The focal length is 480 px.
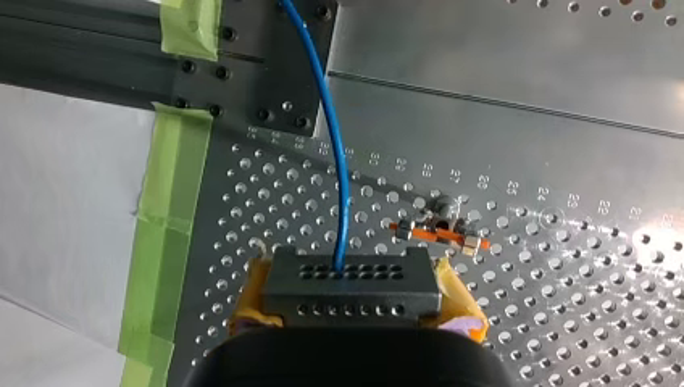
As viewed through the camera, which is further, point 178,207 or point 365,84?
point 178,207

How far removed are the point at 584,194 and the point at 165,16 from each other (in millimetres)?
339

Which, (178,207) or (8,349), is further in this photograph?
(8,349)

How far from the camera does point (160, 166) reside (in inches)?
15.77

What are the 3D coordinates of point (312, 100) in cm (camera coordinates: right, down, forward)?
(-2.4, -8.0, 36.4)

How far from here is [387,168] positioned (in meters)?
0.360

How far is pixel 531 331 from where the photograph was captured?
346 millimetres

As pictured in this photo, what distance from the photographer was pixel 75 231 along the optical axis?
0.425 metres

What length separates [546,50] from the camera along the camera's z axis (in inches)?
13.01

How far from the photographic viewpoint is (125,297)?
41.7 centimetres

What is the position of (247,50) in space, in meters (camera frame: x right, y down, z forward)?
(-0.074, -0.121, 0.376)

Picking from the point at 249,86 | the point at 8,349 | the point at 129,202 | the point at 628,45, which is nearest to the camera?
the point at 628,45

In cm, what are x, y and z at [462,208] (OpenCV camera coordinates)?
(8.5, 0.1, 35.0)

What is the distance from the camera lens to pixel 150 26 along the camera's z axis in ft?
1.315

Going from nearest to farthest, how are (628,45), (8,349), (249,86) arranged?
(628,45) < (249,86) < (8,349)

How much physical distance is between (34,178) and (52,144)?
0.118 feet

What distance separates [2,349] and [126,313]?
14.7cm

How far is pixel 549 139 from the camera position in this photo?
0.334 metres

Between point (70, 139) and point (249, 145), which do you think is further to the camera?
point (70, 139)

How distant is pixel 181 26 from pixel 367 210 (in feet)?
0.673

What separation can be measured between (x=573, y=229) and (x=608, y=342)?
0.267 feet

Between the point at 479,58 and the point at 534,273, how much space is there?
15.5cm

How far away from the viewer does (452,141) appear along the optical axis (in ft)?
1.143
